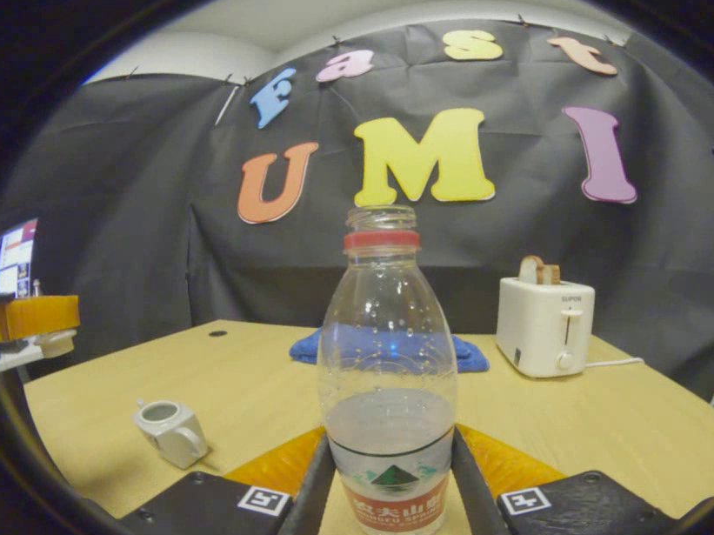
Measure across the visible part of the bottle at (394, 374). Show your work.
Real span ≈ 5.2 cm
Endpoints: (319, 374), (456, 374)
Span in pixels = 456 − 319 = 137 px
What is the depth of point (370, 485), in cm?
9.4
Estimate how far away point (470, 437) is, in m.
0.113
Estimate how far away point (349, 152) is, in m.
0.685
